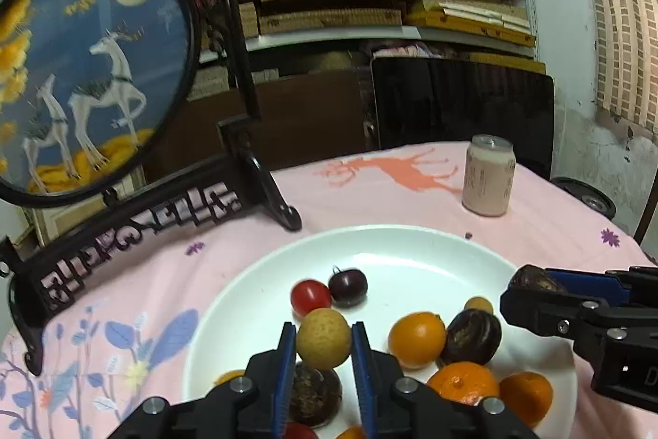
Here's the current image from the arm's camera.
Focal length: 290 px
Prompt: What depth does the camera see the small yellow fruit at column 323, row 340 at? [cm]
Response: ~10.8cm.

Prompt: What's the minimum gripper opening that fits around the small yellow fruit at column 323, row 340? [cm]
Response: ~2.2cm.

Prompt: Distance of the white plate at column 415, row 268 relative to the small yellow fruit at column 323, row 340? [cm]
Response: ~16.2cm.

